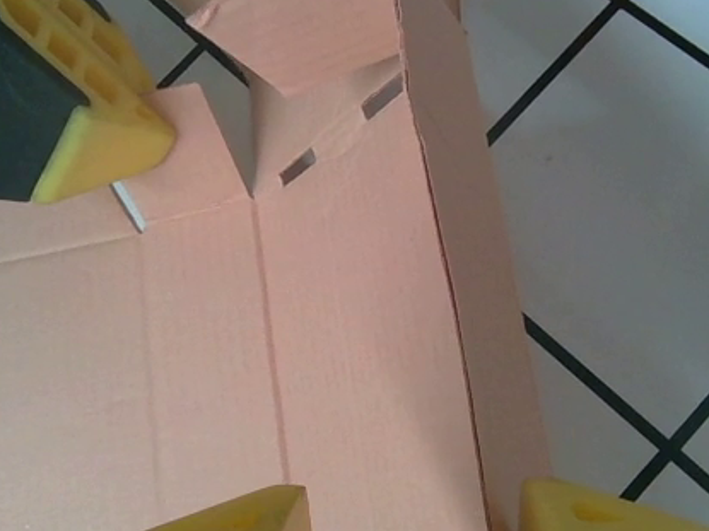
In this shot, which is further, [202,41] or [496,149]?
[202,41]

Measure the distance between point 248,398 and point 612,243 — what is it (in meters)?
0.119

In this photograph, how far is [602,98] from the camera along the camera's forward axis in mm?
208

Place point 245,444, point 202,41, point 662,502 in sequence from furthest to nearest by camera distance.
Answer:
1. point 202,41
2. point 245,444
3. point 662,502

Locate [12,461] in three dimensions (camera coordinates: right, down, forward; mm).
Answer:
(-108, 62, 219)

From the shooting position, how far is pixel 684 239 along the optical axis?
193 mm

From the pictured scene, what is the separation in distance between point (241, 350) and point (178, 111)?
0.073 meters

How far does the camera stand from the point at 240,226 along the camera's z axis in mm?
220

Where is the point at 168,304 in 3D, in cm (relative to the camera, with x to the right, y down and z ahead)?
(-5.9, 1.3, 21.9)

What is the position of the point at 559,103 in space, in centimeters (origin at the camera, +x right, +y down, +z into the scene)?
(6.5, -5.1, 21.0)

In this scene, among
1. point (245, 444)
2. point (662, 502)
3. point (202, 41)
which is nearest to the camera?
point (662, 502)

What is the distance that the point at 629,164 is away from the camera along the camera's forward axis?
20.1 centimetres

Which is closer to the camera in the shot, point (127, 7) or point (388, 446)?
point (388, 446)

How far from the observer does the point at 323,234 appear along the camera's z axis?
8.38 inches

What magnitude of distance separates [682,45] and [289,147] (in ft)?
0.425

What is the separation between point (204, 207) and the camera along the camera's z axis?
0.732 ft

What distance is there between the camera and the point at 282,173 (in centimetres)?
22.1

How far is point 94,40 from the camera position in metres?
0.191

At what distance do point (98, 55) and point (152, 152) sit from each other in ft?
0.095

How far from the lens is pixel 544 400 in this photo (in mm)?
191

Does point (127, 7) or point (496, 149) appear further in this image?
point (127, 7)

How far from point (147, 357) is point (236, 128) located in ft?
0.263

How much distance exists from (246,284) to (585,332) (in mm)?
104
